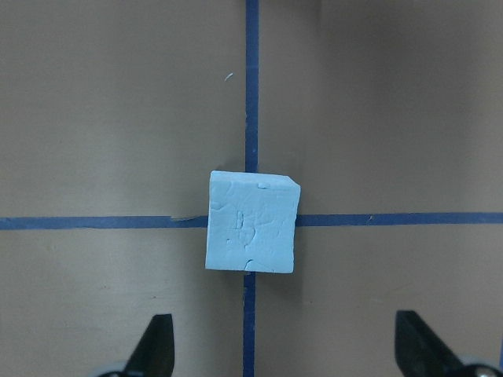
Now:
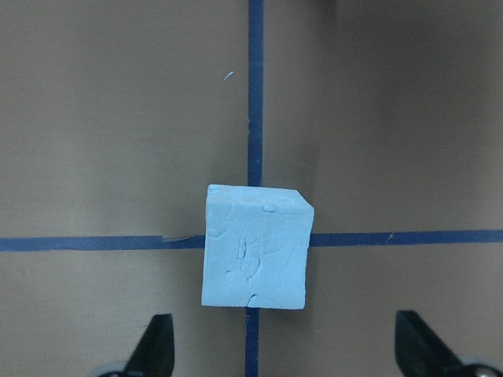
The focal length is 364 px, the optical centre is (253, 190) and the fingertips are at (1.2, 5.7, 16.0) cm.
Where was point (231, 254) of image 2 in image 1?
[230, 224]
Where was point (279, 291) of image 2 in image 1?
[271, 257]
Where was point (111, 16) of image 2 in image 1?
[130, 25]
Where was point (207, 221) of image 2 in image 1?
[211, 195]
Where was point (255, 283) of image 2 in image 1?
[251, 250]
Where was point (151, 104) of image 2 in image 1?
[162, 101]
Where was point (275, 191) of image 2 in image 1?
[269, 175]
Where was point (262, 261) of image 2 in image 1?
[257, 230]
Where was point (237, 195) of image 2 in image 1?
[236, 176]
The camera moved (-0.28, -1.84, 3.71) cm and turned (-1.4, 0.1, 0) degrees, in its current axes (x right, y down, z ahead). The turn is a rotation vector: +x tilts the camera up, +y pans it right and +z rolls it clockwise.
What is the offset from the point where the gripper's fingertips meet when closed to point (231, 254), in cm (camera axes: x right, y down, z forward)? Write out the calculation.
Same point in image 1: (230, 224)
Lens distortion: small
Without the rotation = (230, 224) rotated by (1.4, -0.1, 0) degrees = (229, 215)
Disparity in y = 215 - 254 = -39 px
Pixels from centre = 215 - 190 = 25 px
Depth = (focal length * move down - pixels from centre * move ahead) / disparity = (364 * (-1.84) - 25 * 3.71) / (-39) = (-669.76 - 92.75) / (-39) = -762.51 / (-39) = 19.6 cm
Right of the camera = (x - centre x) * depth / focal length = (231 - 253) * 19.6 / 364 = -1.2 cm
Down from the camera = (y - centre y) * depth / focal length = (254 - 190) * 19.6 / 364 = 3.4 cm
From the fingertips = (right, down, depth) - fingertips = (-1.2, 3.4, 19.6) - (1.2, 5.7, 16.0) = (-2.4, -2.3, 3.6) cm
Would closing now pinch that exact spot? no
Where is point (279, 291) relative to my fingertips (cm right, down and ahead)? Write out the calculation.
Same point in image 1: (271, 257)
Lens distortion: small
Without the rotation = (271, 257) rotated by (1.4, -0.1, 0) degrees = (270, 248)
Disparity in y = 248 - 291 = -43 px
Pixels from centre = 248 - 190 = 58 px
Depth = (focal length * move down - pixels from centre * move ahead) / disparity = (364 * (-1.84) - 58 * 3.71) / (-43) = (-669.76 - 215.18) / (-43) = -884.94 / (-43) = 20.6 cm
Right of the camera = (x - centre x) * depth / focal length = (279 - 253) * 20.6 / 364 = 1.5 cm
Down from the camera = (y - centre y) * depth / focal length = (291 - 190) * 20.6 / 364 = 5.7 cm
From the fingertips = (right, down, depth) - fingertips = (1.5, 5.7, 20.6) - (1.2, 5.7, 16.0) = (0.3, 0.0, 4.6) cm
Would closing now pinch that exact spot? no
